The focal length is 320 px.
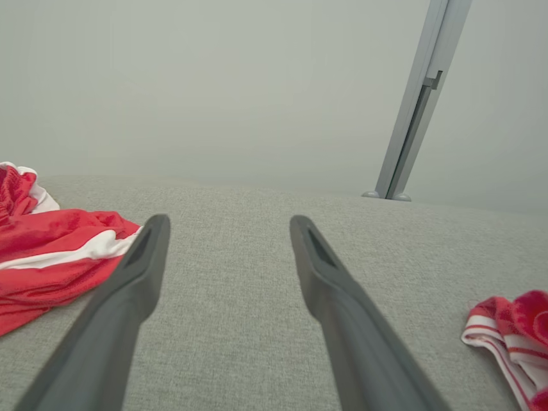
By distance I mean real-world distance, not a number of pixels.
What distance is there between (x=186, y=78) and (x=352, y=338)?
2.160 ft

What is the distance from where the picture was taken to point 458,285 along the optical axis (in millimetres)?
281

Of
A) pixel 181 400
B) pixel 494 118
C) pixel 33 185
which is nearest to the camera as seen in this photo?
pixel 181 400

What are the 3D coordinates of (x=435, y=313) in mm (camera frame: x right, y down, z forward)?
(122, 82, 249)

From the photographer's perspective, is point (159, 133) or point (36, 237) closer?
point (36, 237)

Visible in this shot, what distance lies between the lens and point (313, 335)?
0.219 m

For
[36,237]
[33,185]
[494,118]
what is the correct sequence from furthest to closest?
[494,118] → [33,185] → [36,237]

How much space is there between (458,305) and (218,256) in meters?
0.198

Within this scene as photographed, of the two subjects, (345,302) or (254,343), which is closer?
(345,302)

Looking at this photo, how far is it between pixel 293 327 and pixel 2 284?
196 mm

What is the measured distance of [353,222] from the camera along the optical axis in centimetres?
36.1

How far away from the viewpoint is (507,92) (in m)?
0.631

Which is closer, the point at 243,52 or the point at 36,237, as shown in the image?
the point at 36,237

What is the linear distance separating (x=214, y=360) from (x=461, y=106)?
2.213 feet

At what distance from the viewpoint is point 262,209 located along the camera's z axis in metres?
0.368

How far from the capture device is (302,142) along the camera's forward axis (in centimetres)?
68.8

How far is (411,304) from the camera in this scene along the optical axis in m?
0.254

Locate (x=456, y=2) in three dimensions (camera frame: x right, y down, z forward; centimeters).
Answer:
(31.8, -35.4, 56.4)

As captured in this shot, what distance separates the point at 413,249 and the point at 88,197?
14.59 inches

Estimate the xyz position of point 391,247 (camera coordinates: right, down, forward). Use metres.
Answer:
(0.115, 0.042, 0.321)

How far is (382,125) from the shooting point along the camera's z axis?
66.6cm

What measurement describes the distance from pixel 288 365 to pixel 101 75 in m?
0.682

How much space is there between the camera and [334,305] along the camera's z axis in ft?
0.249
